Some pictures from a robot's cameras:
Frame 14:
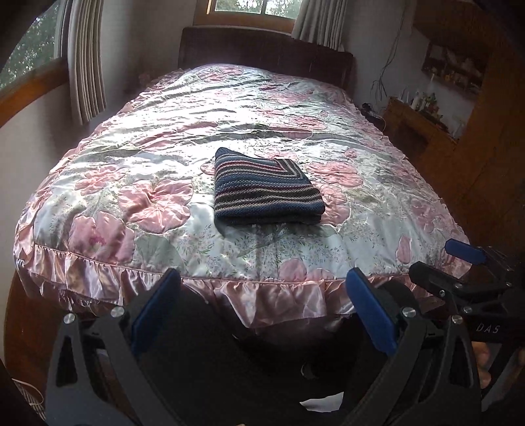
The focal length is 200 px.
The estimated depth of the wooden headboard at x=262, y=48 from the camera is 150.9 cm.
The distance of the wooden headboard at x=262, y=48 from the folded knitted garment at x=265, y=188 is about 190.2 cm.
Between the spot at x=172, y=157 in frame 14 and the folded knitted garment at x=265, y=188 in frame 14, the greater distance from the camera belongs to the spot at x=172, y=157 in frame 14.
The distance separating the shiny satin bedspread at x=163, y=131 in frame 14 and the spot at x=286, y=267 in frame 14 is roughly 72.5 cm.
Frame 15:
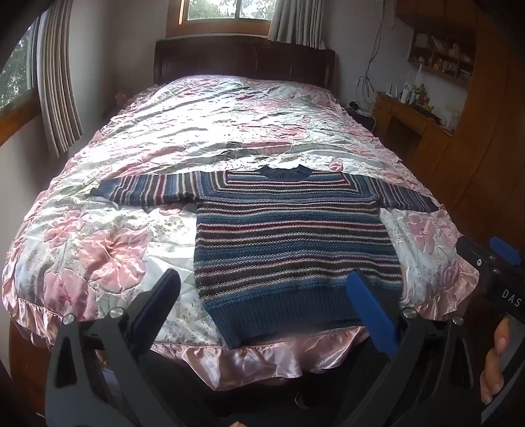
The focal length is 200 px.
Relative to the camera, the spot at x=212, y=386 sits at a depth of 26.3 cm.
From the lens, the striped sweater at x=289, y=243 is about 46.1 cm away.
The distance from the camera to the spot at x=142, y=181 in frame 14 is 48.6 cm.
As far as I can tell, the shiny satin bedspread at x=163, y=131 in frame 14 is 72.1 cm from the camera.
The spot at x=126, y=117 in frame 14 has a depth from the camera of 76.6 cm.
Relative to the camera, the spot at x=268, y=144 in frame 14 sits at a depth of 80.1 cm.
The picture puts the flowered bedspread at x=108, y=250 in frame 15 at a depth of 37.7 cm.
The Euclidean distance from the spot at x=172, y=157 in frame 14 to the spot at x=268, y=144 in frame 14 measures 38.9 cm.
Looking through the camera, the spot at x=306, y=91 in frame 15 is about 148.2 cm away.
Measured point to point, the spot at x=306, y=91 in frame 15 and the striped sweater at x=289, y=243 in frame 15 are 156.2 cm apart.
